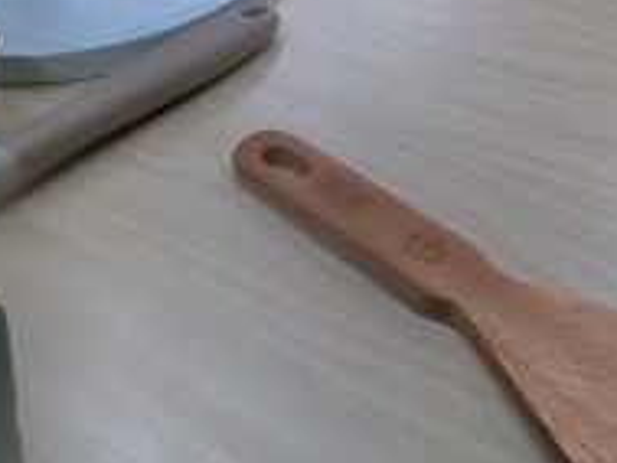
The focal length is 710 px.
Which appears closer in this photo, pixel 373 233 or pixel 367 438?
pixel 367 438

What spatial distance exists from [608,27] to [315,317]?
194 mm

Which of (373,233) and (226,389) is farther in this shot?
(373,233)

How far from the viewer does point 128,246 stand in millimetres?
221

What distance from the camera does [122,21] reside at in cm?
29.5

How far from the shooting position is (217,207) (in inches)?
9.12

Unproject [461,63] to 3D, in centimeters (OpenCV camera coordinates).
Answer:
(6.0, -6.6, 28.8)

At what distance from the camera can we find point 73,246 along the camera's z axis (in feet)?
0.725

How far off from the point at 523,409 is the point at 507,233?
6.3cm

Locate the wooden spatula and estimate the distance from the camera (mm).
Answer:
(501,304), 193 mm

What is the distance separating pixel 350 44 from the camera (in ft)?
0.983

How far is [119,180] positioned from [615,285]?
16.0 cm

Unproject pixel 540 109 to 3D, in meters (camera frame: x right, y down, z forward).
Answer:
(0.084, -0.044, 0.267)

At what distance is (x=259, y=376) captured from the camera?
18.6 cm

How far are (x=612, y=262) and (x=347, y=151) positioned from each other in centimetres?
9.3

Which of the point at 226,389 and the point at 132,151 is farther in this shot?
the point at 132,151

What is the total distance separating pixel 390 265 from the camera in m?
0.202

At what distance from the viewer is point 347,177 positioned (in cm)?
22.8
